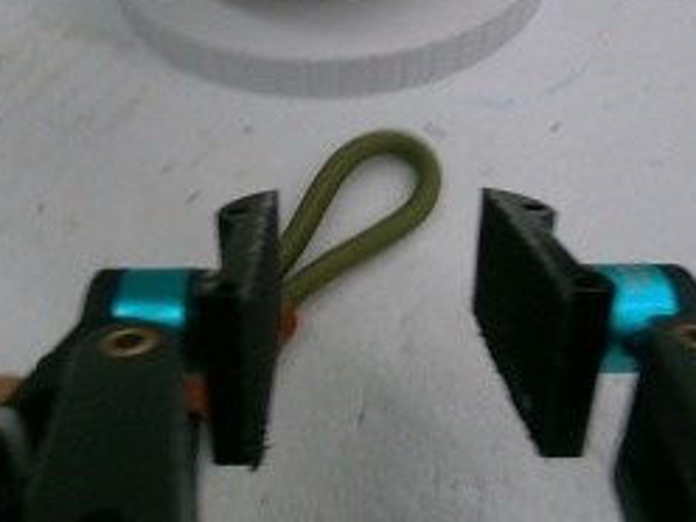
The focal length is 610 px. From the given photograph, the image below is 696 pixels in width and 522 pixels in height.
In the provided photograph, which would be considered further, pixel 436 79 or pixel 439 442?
pixel 436 79

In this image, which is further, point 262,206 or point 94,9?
point 94,9

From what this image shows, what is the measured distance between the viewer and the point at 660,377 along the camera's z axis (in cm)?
7.1

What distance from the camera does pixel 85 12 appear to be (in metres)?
0.225

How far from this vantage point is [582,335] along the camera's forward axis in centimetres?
8.1

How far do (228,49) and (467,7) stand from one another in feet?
0.261

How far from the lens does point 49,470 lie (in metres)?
0.054

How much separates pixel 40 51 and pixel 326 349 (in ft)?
0.505

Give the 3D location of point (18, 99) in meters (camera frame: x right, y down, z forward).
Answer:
(-0.109, -0.053, 0.199)

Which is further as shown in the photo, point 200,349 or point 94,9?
point 94,9

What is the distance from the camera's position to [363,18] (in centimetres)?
20.0

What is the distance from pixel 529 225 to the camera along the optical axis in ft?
0.318

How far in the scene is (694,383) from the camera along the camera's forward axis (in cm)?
6.7

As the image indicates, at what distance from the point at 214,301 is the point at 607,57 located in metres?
0.181

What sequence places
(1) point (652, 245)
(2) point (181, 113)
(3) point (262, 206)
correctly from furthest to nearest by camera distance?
(2) point (181, 113)
(1) point (652, 245)
(3) point (262, 206)

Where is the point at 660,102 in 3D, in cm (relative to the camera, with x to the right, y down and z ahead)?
(9.8, -5.0, 19.5)

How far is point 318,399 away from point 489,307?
0.174ft

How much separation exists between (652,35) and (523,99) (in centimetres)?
5.8

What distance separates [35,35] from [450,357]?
0.187 meters

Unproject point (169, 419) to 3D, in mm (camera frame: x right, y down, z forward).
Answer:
(-18, 16, 60)

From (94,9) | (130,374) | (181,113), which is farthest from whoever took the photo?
(94,9)

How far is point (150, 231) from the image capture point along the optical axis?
16.9cm

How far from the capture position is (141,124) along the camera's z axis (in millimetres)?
192
